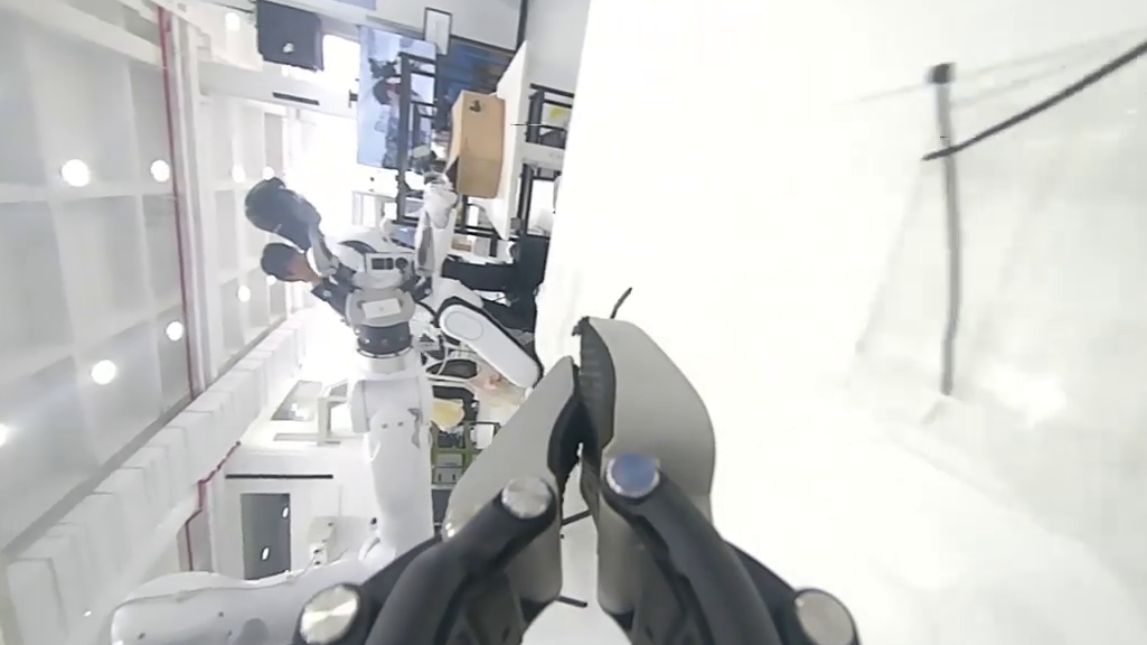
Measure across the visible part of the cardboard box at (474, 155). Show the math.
Physical span ≈ 32.6 cm
Edges: (472, 197), (478, 93)
Span in the image = √((478 − 472)² + (197 − 93)²) = 104 px
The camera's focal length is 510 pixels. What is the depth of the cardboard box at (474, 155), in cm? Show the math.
Distance = focal length × physical span / span in the image = 510 × 32.6 / 104 = 159.9 cm
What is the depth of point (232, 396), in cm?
464.2
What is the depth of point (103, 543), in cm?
353.6
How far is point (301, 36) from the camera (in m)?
3.662
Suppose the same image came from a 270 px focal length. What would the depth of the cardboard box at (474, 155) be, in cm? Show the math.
Distance = focal length × physical span / span in the image = 270 × 32.6 / 104 = 84.6 cm
